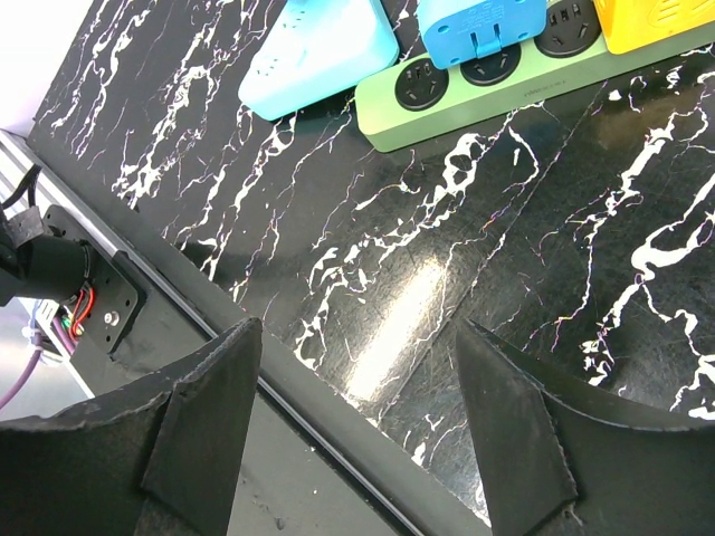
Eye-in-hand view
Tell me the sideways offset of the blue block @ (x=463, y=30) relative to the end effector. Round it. right: 6 cm
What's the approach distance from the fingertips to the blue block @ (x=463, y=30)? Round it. about 17 cm
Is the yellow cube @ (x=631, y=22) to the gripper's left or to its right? right
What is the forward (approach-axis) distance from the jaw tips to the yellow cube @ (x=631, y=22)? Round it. about 15 cm
